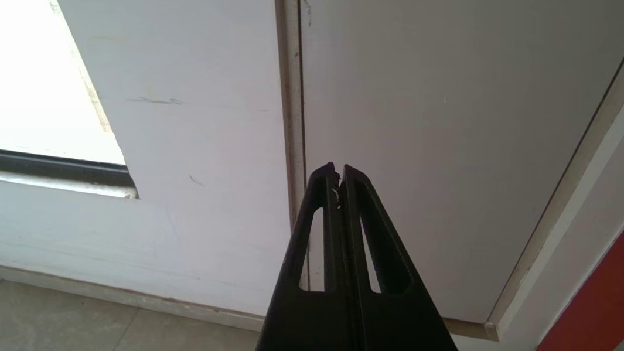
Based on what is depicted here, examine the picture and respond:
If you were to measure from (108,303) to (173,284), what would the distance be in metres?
0.336

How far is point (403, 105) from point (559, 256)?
470 millimetres

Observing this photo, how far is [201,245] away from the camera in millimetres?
1063

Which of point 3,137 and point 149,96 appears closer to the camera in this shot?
point 149,96

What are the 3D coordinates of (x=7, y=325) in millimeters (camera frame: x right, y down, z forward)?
(-1065, 526, 1299)

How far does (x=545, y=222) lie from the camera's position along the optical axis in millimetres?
809

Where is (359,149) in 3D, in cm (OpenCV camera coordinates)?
(9.8, -5.3, 80.1)

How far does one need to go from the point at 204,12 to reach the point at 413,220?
0.605 meters

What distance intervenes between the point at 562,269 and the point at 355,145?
0.523 metres

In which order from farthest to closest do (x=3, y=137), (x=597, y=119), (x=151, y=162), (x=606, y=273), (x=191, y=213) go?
(x=3, y=137) > (x=191, y=213) > (x=151, y=162) > (x=606, y=273) > (x=597, y=119)

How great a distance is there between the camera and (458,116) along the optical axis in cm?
71.1

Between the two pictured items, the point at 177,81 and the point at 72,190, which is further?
the point at 72,190

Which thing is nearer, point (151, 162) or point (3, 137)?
point (151, 162)

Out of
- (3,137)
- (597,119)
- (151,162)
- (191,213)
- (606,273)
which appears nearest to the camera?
(597,119)

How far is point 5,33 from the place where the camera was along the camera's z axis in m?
0.855

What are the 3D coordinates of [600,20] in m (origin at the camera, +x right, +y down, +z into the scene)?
(0.420, -0.224, 0.578)

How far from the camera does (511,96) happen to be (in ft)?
2.200

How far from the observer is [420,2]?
61.4 cm

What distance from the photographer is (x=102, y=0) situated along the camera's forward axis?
0.694m

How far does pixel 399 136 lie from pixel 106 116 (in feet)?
2.076

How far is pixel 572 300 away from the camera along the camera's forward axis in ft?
2.831

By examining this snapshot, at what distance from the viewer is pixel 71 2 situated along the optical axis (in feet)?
2.321

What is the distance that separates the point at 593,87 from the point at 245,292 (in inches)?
38.38
